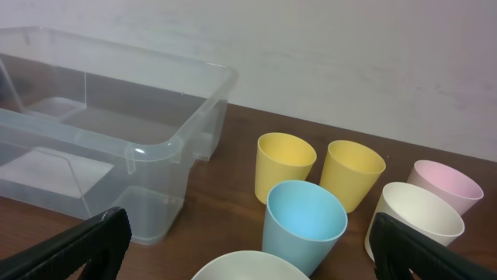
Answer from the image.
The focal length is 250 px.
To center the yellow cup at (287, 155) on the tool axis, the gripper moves 0.057m right and 0.099m down.
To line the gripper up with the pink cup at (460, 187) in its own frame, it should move 0.284m right and 0.126m down.
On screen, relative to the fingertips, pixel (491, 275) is lower.
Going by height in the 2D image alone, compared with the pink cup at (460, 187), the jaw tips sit lower.
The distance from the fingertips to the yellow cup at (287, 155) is 0.268m.
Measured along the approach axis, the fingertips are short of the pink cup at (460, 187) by 0.206m.
